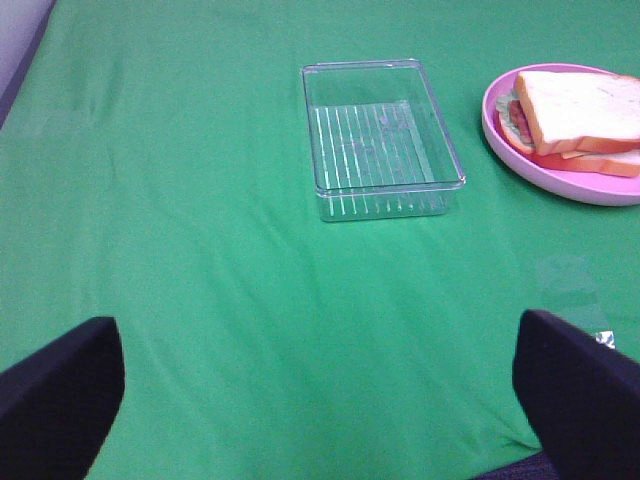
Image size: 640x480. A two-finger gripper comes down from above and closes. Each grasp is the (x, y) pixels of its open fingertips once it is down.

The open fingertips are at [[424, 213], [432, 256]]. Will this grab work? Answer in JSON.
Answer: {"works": false, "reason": "finger_hits_object"}

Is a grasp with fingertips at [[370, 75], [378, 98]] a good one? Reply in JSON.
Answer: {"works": true}

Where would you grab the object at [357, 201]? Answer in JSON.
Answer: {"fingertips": [[408, 134], [455, 132]]}

